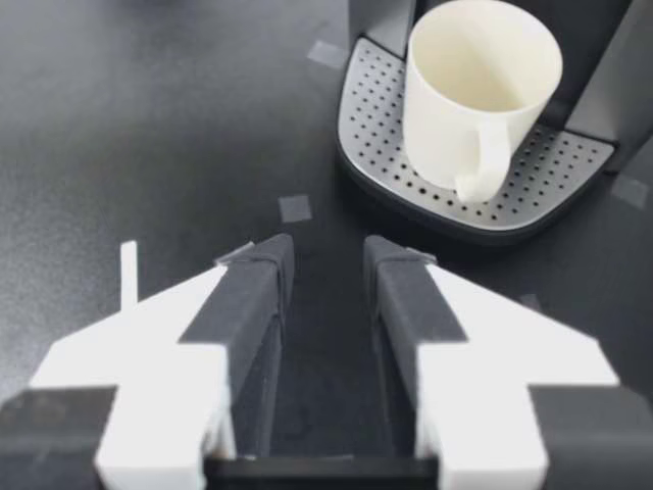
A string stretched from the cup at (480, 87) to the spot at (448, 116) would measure 7.9 centimeters.
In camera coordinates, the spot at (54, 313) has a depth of 39.2 centimeters.
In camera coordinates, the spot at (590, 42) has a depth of 36.5 centimeters.
